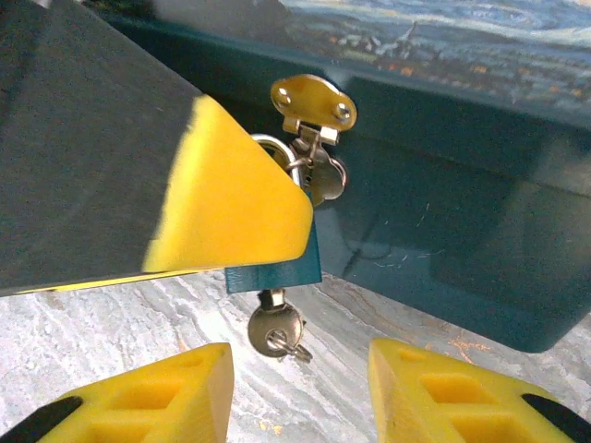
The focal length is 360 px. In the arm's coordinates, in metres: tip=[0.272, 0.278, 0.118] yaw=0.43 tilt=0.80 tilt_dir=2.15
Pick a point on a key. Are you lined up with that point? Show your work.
Key: at (274, 329)
Where the gripper would land, going straight down: (329, 354)
Offset right in the picture: about -0.007 m
Offset up in the picture: about 0.007 m
Picture right, in the arm's axes = (cos(yaw), sin(yaw)) = (cos(0.43), sin(0.43)) = (0.909, 0.417)
Picture up, in the arm's axes = (-sin(yaw), cos(yaw)) = (-0.417, 0.909)
Move = offset right * picture right + offset up * picture up = -0.007 * (0.909, 0.417) + 0.007 * (-0.417, 0.909) = (-0.009, 0.003) m
Goal = tip + move = (0.272, 0.278) + (-0.009, 0.003) = (0.263, 0.281) m
Distance to move = sqrt((-0.009)^2 + 0.003^2) = 0.009 m
Lined up (within 0.02 m)? 0.009 < 0.02, so yes
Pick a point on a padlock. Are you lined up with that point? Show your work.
Padlock: at (277, 269)
Where the gripper would land, going straight down: (329, 354)
Offset right in the picture: about -0.003 m
Offset up in the picture: about 0.021 m
Picture right, in the arm's axes = (cos(yaw), sin(yaw)) = (cos(0.43), sin(0.43)) = (0.909, 0.417)
Picture up, in the arm's axes = (-sin(yaw), cos(yaw)) = (-0.417, 0.909)
Move = offset right * picture right + offset up * picture up = -0.003 * (0.909, 0.417) + 0.021 * (-0.417, 0.909) = (-0.011, 0.018) m
Goal = tip + move = (0.272, 0.278) + (-0.011, 0.018) = (0.261, 0.296) m
Distance to move = sqrt((-0.011)^2 + 0.018^2) = 0.021 m
Lined up (within 0.02 m)? 0.021 >= 0.02, so no
